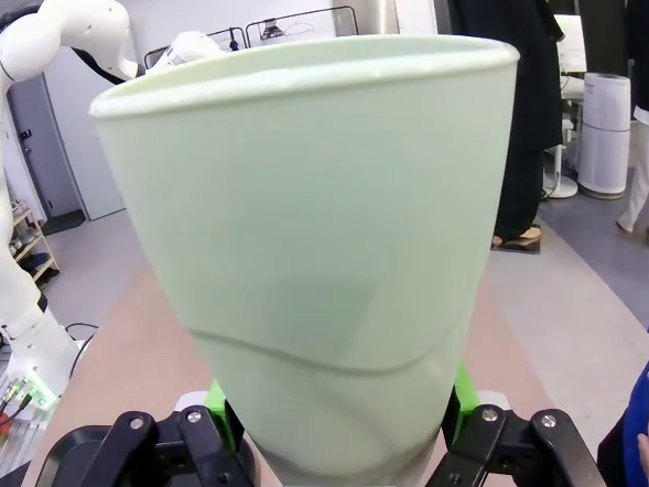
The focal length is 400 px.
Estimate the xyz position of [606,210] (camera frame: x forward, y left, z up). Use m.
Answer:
(2.181, -1.863, 0.224)

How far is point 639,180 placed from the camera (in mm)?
1737

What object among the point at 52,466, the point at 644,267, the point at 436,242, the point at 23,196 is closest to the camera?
the point at 436,242

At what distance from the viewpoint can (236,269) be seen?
6.3 cm

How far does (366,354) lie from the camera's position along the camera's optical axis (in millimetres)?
73

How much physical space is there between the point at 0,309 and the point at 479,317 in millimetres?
738

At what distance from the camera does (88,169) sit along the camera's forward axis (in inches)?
146.31

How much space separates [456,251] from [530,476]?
0.070 m

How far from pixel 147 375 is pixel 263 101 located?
50.4cm

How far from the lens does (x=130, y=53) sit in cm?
334.1

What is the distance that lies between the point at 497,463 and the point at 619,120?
282.0 cm

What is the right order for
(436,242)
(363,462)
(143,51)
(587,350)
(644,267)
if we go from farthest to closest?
(143,51)
(644,267)
(587,350)
(363,462)
(436,242)

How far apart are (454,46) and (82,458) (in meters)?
0.487

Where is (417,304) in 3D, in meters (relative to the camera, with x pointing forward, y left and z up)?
(0.070, -0.017, -0.011)

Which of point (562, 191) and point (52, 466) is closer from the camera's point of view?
point (52, 466)

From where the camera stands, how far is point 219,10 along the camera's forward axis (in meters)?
3.178

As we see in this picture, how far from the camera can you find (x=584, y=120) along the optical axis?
7.343ft

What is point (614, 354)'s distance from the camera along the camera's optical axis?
4.137ft

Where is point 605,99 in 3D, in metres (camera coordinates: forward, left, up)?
(1.994, -1.787, 0.933)

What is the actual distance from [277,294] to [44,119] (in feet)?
16.083

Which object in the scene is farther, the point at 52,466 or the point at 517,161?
the point at 517,161

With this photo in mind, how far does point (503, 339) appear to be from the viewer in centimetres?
40.8

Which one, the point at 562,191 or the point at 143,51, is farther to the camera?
the point at 143,51
